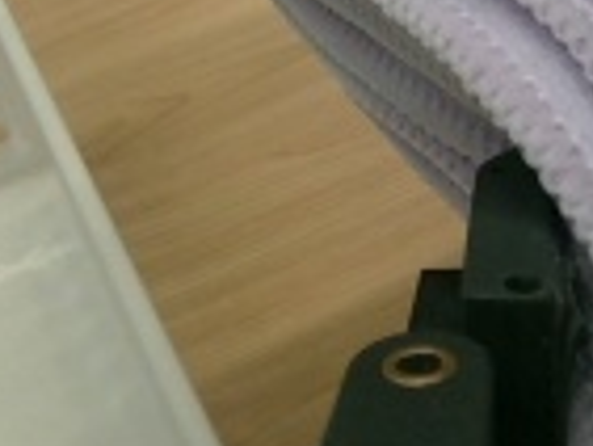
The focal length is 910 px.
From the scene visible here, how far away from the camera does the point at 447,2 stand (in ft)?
0.30

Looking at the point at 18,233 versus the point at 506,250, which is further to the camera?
the point at 18,233

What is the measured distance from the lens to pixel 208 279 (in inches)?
12.38

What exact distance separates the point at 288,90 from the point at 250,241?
7.5cm

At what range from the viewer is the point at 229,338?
298 millimetres

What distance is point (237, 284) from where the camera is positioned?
1.021 ft

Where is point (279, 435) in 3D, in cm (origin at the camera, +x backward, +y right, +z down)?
(-27.4, -0.3, 6.1)

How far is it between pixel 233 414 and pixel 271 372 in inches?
0.64

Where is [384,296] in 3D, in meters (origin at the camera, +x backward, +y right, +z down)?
(-0.296, 0.029, 0.024)

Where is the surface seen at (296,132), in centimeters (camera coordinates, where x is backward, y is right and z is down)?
(-35.1, 0.1, -3.4)

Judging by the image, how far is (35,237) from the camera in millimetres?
336

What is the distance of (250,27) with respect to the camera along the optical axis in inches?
15.59

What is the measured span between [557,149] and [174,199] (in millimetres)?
263

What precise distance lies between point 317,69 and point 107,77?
3.30 inches

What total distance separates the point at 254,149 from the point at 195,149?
0.86 inches

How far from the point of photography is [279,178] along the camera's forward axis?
1.108 ft

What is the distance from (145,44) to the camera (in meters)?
0.40

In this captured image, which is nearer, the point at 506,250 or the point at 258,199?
the point at 506,250

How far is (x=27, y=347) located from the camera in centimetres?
30.8
